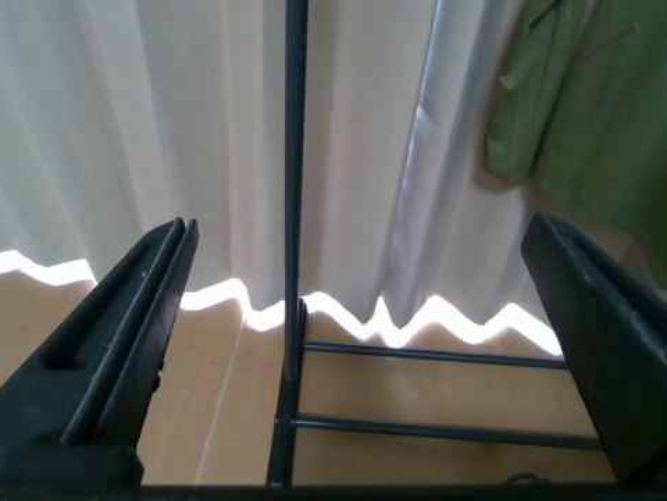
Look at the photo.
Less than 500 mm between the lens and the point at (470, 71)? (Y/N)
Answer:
N
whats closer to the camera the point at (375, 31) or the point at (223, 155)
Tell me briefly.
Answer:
The point at (375, 31), by the look of it.
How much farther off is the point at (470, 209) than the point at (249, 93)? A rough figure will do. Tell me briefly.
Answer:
By about 132 mm.
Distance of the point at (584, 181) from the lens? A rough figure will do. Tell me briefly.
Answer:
Close to 606 mm.
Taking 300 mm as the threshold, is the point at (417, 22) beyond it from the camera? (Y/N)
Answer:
Y
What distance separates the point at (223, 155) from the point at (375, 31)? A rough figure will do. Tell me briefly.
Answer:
The distance is about 333 mm.
